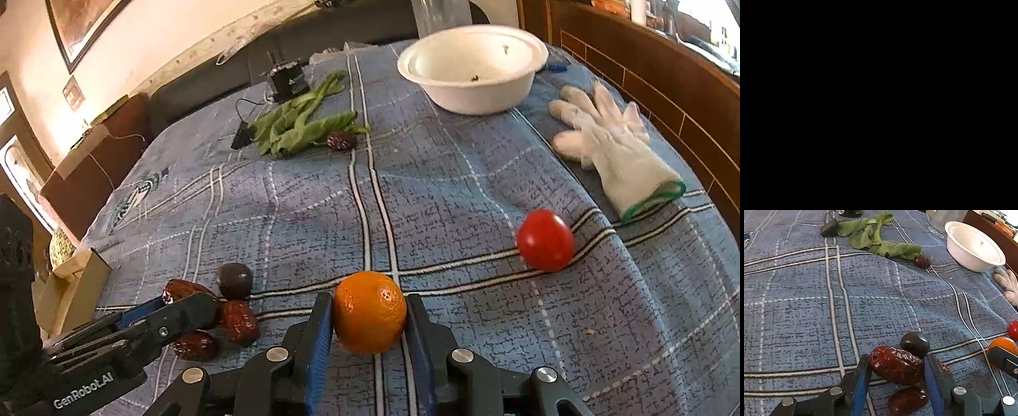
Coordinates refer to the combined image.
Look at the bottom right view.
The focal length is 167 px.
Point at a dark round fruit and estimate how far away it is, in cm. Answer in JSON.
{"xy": [915, 343], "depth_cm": 13.8}
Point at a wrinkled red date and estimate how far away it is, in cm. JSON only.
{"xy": [896, 369], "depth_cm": 10.8}
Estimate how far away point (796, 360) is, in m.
0.109
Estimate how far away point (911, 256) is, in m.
0.254
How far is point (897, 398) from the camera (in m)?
0.107
